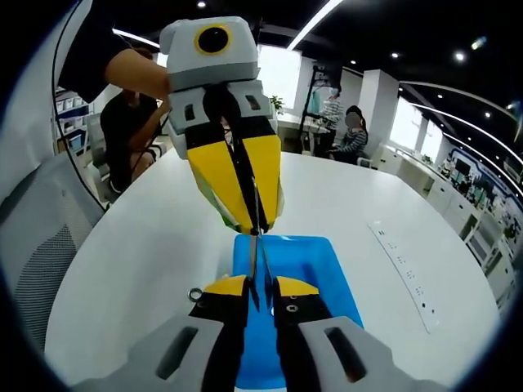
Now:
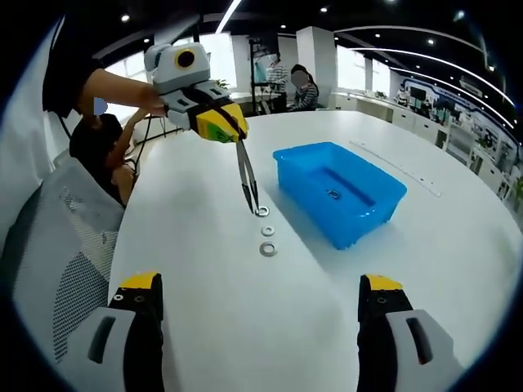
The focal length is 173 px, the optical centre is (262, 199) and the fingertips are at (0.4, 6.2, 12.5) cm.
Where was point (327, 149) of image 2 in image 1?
[317, 246]
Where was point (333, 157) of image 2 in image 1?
[321, 258]
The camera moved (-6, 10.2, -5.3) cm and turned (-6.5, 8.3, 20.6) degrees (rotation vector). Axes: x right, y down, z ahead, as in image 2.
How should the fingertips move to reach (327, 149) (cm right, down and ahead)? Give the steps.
In image 1: (317, 246)
Lens distortion: too large to triangulate
Depth ~ 28.2 cm
Right of the camera ~ 11.5 cm
Down from the camera ~ -8.9 cm
From the fingertips = (right, down, depth) - fingertips = (11.5, -8.9, 28.2) - (0.4, 6.2, 12.5) = (11.1, -15.1, 15.7) cm
Between the fingers? no
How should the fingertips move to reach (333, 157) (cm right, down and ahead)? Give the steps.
In image 1: (321, 258)
Lens distortion: too large to triangulate
Depth ~ 28.1 cm
Right of the camera ~ 12.7 cm
Down from the camera ~ -7.5 cm
From the fingertips = (right, down, depth) - fingertips = (12.7, -7.5, 28.1) - (0.4, 6.2, 12.5) = (12.3, -13.7, 15.6) cm
Between the fingers? no
